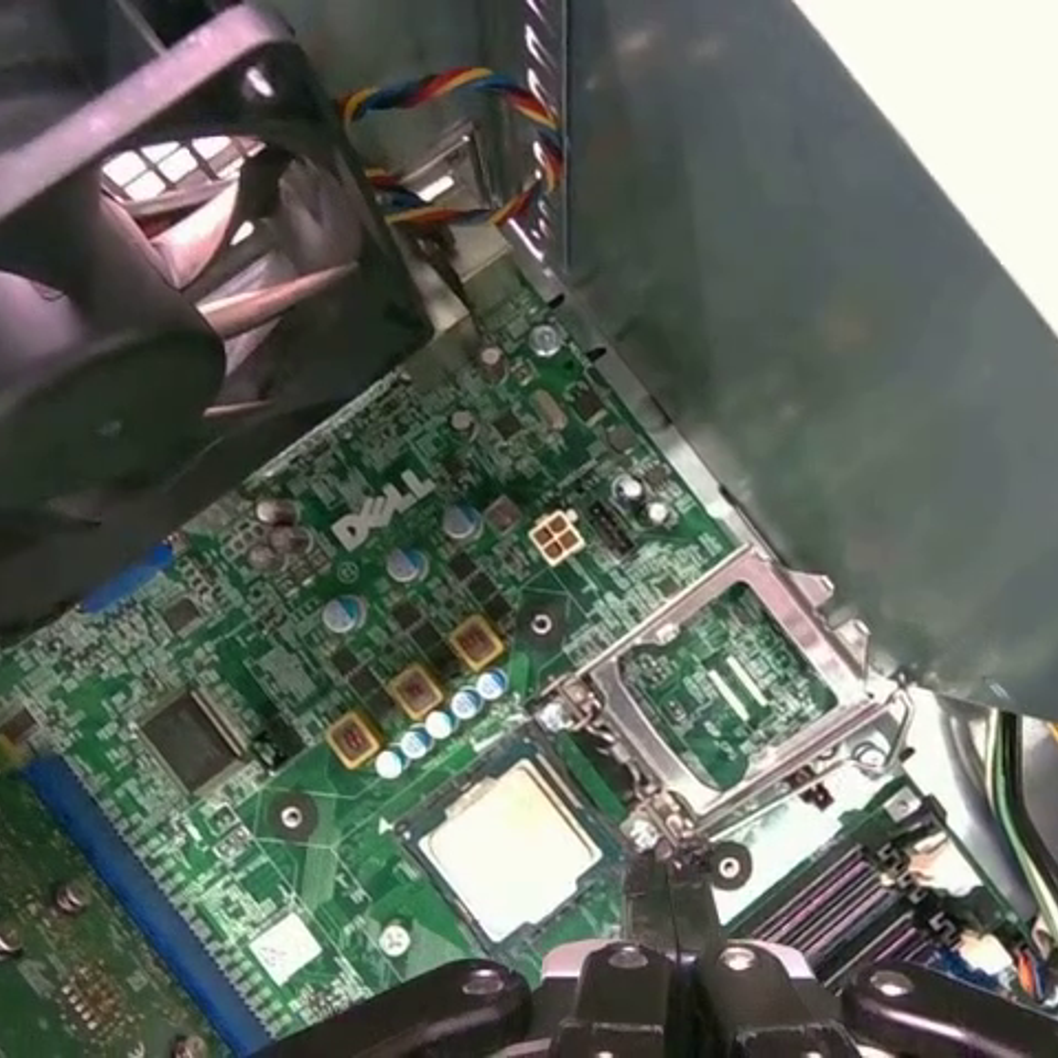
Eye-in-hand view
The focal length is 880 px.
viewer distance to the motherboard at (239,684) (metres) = 0.209
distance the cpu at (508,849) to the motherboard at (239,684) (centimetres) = 7.6
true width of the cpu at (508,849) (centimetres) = 3.3
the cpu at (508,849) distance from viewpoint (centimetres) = 20.5
